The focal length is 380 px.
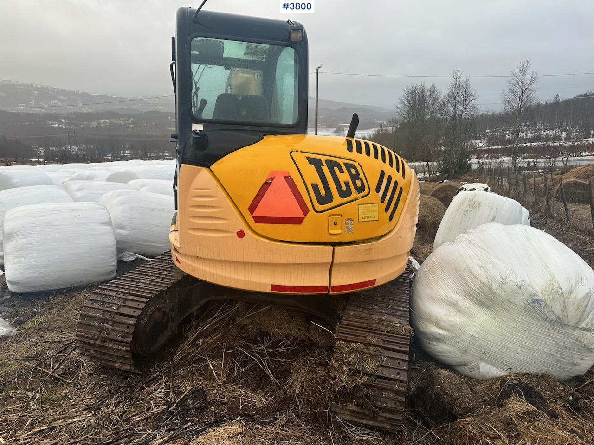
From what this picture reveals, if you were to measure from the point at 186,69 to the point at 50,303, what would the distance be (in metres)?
3.38

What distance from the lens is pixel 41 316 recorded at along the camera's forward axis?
4156 mm

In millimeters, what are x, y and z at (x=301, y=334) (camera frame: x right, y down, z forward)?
(35, 901, 3096)

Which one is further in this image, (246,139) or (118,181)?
(118,181)

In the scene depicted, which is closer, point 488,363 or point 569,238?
point 488,363

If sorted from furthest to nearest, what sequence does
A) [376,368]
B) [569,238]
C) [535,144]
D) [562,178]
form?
[535,144] > [562,178] > [569,238] > [376,368]

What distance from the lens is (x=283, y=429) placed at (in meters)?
2.26

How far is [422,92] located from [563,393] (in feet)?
153

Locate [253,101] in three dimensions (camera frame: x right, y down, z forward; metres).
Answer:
(-0.34, -0.93, 2.95)

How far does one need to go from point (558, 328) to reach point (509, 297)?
1.13ft

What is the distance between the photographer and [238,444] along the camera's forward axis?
2078 mm

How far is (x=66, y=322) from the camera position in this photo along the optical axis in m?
4.00

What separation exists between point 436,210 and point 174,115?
5.62 m

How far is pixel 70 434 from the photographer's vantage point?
7.73 feet

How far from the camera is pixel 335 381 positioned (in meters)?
2.19

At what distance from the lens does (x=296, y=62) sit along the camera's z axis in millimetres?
3070

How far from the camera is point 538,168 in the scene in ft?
71.0

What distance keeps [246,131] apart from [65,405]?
2.29 m

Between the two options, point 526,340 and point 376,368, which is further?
point 526,340

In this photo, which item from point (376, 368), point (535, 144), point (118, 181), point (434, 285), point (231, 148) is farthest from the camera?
point (535, 144)

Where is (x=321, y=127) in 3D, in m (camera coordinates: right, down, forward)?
(1.11, -4.25, 17.17)

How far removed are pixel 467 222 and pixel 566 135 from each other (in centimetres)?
4740

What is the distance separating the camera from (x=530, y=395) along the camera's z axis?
239cm
